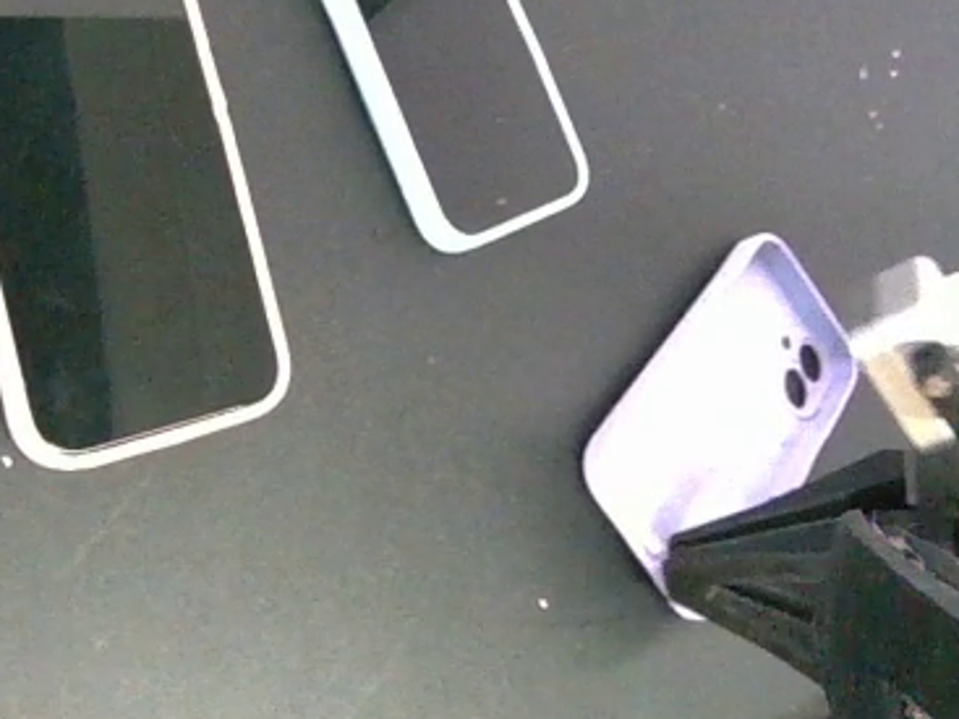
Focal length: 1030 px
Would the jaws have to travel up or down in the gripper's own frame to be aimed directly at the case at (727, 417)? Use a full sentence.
To aim directly at the case at (727, 417), the end effector must shift, in its own frame, down.
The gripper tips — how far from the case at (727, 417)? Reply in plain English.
Straight-line range from the fingertips to the case at (727, 417): 32.6 cm.
